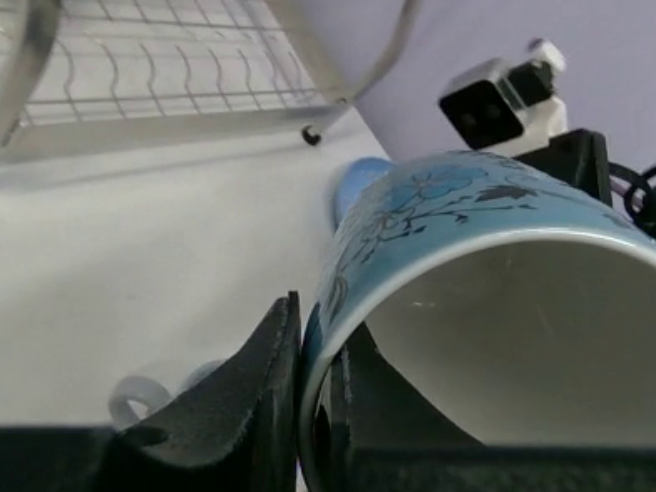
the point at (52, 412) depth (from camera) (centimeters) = 41
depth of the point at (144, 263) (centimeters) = 51
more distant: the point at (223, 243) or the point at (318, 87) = point at (318, 87)
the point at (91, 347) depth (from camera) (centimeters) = 45
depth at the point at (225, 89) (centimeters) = 68
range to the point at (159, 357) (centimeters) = 48
